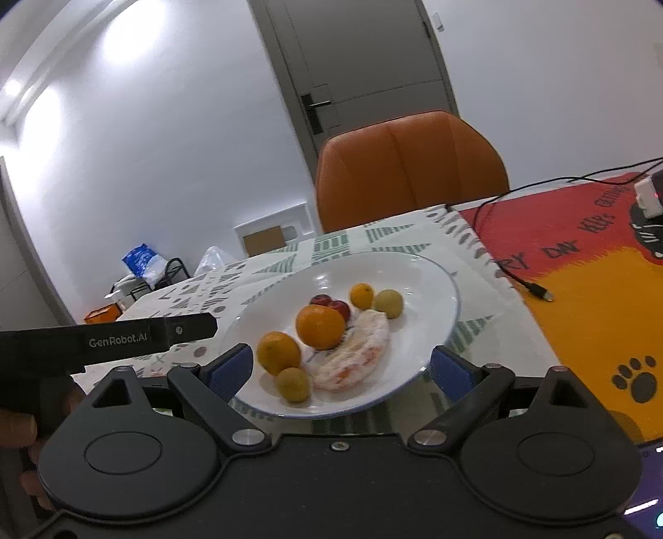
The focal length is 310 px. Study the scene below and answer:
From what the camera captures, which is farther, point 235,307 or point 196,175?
point 196,175

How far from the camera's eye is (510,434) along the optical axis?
0.051m

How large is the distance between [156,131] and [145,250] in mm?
801

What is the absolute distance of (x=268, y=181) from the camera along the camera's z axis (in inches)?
67.11

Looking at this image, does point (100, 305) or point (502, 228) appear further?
point (100, 305)

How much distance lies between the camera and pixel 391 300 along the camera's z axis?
0.269 meters

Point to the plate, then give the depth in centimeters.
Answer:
(439, 290), 24.5 centimeters

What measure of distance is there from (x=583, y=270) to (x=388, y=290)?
8.40 inches

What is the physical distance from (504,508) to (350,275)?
0.983ft

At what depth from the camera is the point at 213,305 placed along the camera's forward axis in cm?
43.4

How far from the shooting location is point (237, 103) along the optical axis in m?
1.507

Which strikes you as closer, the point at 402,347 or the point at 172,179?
the point at 402,347

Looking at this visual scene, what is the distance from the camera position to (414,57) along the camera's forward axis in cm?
134.6

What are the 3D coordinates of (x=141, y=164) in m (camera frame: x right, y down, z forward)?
(-1.240, -0.686, 1.659)

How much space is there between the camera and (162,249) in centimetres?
191.3

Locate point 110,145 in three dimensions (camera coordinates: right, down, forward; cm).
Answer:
(-151.1, -84.4, 159.2)

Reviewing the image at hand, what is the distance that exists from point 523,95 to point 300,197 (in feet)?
4.179

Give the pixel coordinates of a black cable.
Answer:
(535, 290)

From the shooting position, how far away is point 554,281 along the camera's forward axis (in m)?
0.250
